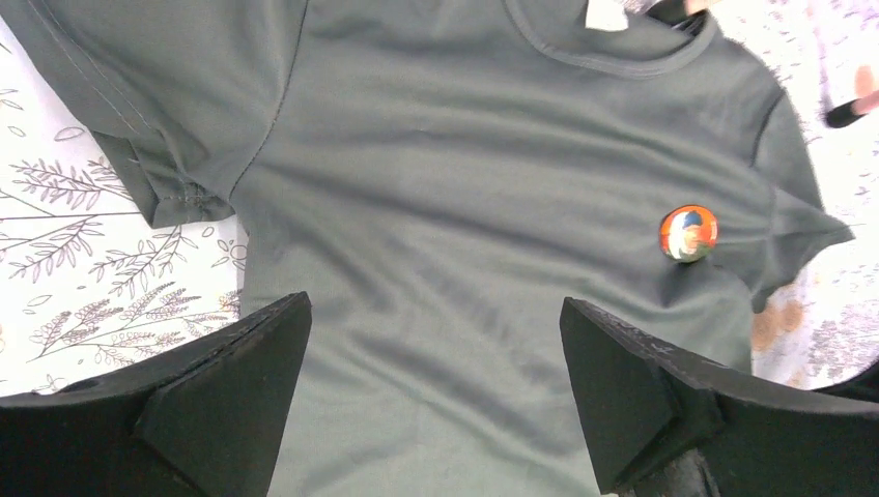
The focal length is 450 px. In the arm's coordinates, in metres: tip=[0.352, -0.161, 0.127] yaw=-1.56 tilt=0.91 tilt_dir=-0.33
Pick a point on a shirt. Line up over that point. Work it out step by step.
Shirt: pixel (447, 186)
Where the gripper would land: (358, 279)
Offset right in the image: about 0.054 m
Offset up in the image: about 0.054 m
Image right, in the arm's axes = (cos(yaw), sin(yaw)) = (cos(-1.56), sin(-1.56)) = (0.011, -1.000)
Image up, in the arm's axes = (-sin(yaw), cos(yaw)) = (1.000, 0.011)
Move = offset right * image right + offset up * image up = 0.054 * (0.011, -1.000) + 0.054 * (1.000, 0.011) = (0.055, -0.053) m
New position = tip + move = (0.352, -0.161) + (0.055, -0.053) = (0.407, -0.214) m
Length of the move = sqrt(0.055^2 + (-0.053)^2) = 0.076 m
Lined up before the move (within 0.02 m)? 0.076 >= 0.02, so no
